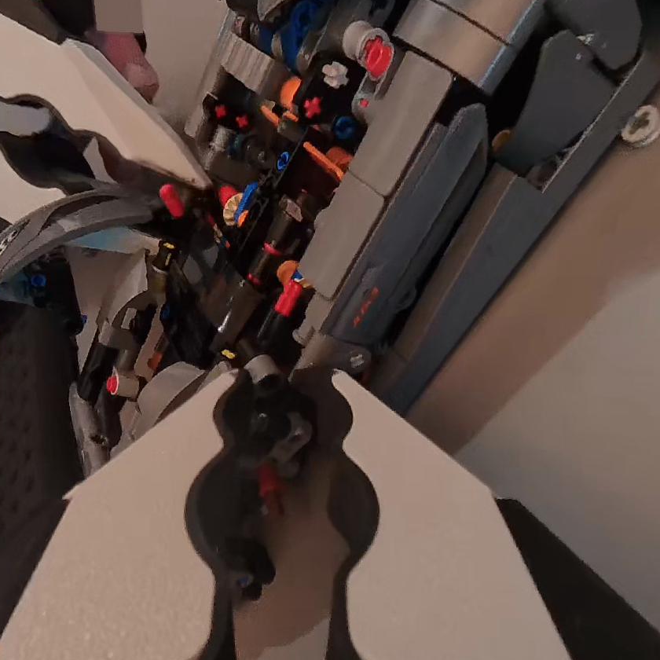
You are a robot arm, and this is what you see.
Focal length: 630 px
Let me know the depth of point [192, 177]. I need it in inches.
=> 8.5in
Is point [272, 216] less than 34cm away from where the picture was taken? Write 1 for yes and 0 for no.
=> 1
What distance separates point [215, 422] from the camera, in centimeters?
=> 11.0cm
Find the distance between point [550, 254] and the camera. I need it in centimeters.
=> 15.7cm
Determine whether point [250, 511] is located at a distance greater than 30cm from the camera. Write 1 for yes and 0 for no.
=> 0
